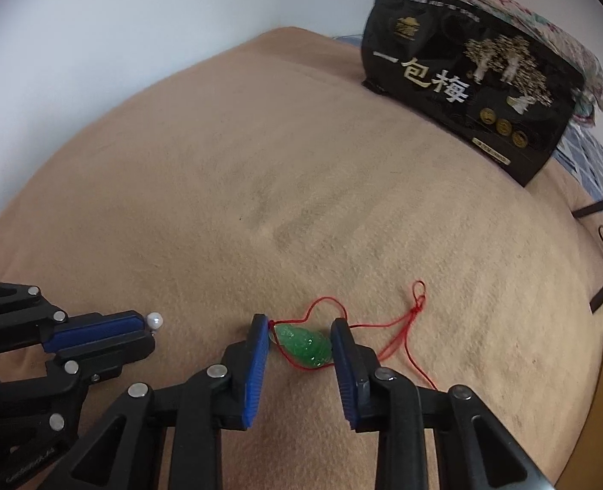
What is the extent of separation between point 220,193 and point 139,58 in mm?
291

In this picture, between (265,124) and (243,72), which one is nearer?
(265,124)

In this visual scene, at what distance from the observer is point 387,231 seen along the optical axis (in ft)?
0.524

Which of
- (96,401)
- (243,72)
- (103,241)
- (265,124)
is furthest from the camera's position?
(243,72)

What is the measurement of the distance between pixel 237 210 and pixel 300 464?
0.490 ft

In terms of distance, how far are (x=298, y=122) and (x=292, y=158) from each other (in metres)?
0.053

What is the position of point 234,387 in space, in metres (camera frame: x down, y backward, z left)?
(0.045, -0.072, 0.021)

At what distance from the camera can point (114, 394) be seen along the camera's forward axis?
0.100 metres

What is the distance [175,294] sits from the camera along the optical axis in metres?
0.133

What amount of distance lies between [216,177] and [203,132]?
6.7 cm

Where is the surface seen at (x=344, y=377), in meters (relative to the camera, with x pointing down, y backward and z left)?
(0.046, -0.083, -0.015)

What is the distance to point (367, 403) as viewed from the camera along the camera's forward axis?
0.225 feet

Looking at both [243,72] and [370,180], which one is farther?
[243,72]

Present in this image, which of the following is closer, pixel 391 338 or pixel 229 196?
pixel 391 338

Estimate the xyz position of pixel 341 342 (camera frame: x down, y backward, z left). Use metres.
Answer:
(0.038, -0.099, -0.016)

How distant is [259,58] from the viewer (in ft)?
1.045

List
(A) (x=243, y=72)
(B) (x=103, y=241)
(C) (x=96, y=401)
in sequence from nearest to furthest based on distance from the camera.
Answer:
(C) (x=96, y=401) < (B) (x=103, y=241) < (A) (x=243, y=72)

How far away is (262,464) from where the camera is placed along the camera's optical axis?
0.089m

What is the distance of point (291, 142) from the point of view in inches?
8.00

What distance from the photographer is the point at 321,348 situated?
120 millimetres

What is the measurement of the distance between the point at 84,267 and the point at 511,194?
365 mm

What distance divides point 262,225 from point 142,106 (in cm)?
25.4

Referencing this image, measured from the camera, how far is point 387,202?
0.567 feet
